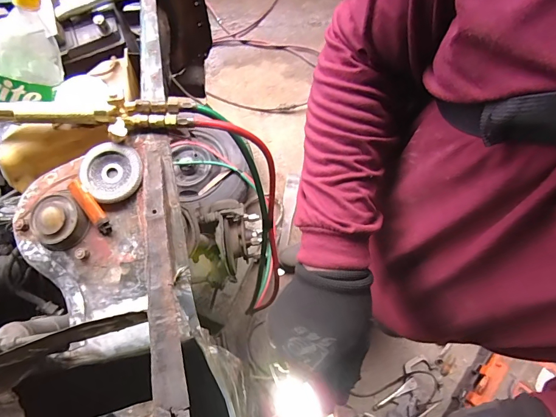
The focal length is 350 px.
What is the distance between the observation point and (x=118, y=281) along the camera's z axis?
1.538 feet

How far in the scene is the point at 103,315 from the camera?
465mm

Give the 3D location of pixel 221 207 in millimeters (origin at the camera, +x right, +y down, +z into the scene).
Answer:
(-161, -3, 1002)

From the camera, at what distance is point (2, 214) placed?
0.64 metres

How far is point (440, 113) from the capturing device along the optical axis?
30.6cm

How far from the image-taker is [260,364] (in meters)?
1.35

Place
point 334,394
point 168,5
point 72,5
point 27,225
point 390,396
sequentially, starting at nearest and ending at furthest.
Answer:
point 334,394, point 27,225, point 72,5, point 168,5, point 390,396

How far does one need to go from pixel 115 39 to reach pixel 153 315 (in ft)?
1.58

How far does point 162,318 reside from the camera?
1.335 ft

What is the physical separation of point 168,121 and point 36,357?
0.35 m

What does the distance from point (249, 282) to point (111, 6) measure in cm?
103.8

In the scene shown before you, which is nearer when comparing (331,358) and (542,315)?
(542,315)

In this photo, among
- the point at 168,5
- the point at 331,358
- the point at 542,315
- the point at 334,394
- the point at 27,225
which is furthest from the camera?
the point at 168,5

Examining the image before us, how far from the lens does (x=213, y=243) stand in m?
1.03

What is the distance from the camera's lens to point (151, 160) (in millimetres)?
478

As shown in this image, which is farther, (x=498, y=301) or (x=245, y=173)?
(x=245, y=173)

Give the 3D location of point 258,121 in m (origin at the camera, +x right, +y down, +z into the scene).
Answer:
(-0.094, -0.423, 1.729)

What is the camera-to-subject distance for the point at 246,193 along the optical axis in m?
1.49

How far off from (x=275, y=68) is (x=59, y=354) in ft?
5.65

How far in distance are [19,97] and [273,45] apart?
1.65 metres

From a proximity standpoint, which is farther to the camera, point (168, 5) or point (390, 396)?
point (390, 396)

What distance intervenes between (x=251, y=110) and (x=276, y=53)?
409 millimetres

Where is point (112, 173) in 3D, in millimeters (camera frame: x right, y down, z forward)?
(-226, -48, 483)
